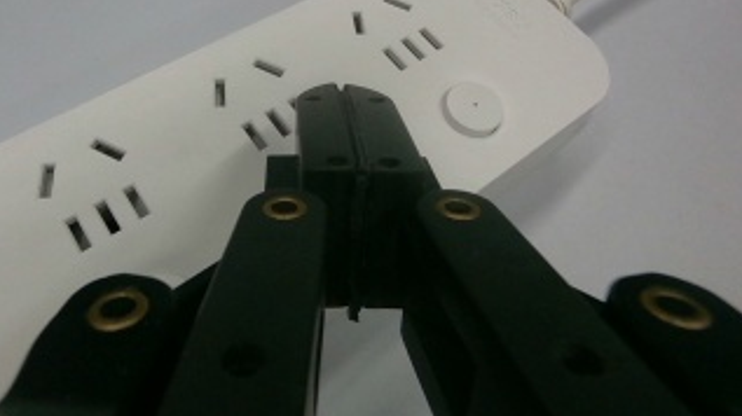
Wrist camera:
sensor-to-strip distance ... 4 inches
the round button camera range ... 5 inches
